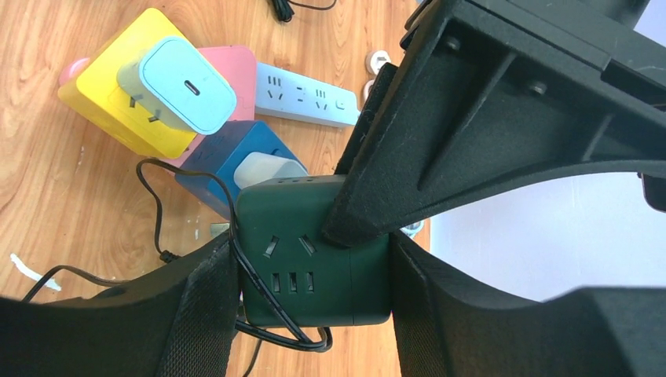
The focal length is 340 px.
Q: Are my jaws positioned on the right of the white power strip at <294, 97>?
A: Yes
Q: Judging by the photo, is the yellow cube at <93, 94> more to the left or more to the right than the white power strip at <294, 97>?
A: Left
Q: If the robot picked up the white power strip at <294, 97> and set it down at the yellow cube at <93, 94>, would the object move farther from the camera or closer to the camera?
A: Closer
